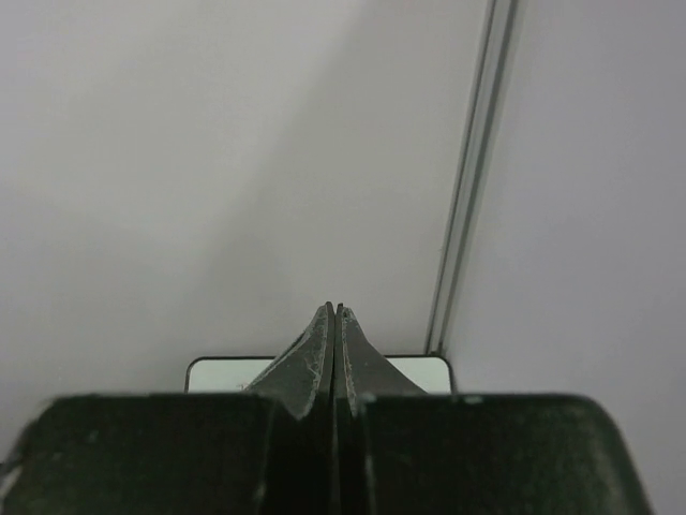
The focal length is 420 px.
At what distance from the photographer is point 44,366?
598 mm

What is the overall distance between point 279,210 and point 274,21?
0.700ft

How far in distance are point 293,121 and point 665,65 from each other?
1.124ft

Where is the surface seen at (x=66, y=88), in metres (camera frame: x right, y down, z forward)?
(-0.280, -0.173, 0.423)

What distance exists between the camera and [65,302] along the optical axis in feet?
1.797

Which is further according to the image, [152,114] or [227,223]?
[227,223]

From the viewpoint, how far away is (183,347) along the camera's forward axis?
630 millimetres

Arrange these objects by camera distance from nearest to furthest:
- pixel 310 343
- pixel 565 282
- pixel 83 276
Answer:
pixel 310 343 < pixel 565 282 < pixel 83 276

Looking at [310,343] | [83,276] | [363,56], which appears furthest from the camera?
[83,276]

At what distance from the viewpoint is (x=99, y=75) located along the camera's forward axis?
1.385 ft

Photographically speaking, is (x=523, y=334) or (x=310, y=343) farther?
(x=523, y=334)

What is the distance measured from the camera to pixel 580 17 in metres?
0.368

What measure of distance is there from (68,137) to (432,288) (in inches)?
20.46

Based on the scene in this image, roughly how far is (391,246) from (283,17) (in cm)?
31.8

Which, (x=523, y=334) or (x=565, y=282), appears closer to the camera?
(x=565, y=282)

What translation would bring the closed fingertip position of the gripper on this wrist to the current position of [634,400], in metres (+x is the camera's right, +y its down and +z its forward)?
(0.242, 0.096, 0.191)

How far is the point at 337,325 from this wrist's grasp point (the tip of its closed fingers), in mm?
26

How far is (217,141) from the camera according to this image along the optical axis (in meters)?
0.478

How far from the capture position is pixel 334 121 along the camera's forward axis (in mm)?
492

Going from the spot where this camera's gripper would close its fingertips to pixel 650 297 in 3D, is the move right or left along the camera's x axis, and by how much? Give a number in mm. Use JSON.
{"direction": "right", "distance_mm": 241}

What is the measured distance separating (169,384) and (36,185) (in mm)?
354

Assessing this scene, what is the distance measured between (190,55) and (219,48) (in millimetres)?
30

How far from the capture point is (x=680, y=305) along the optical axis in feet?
0.980

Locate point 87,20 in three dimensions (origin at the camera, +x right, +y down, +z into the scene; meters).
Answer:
(-0.244, -0.228, 0.399)

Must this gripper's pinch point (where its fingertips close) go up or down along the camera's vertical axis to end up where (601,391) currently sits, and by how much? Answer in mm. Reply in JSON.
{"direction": "down", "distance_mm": 98}

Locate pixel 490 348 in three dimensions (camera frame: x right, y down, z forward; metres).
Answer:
(0.198, 0.119, 0.555)

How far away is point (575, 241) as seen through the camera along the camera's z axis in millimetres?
393
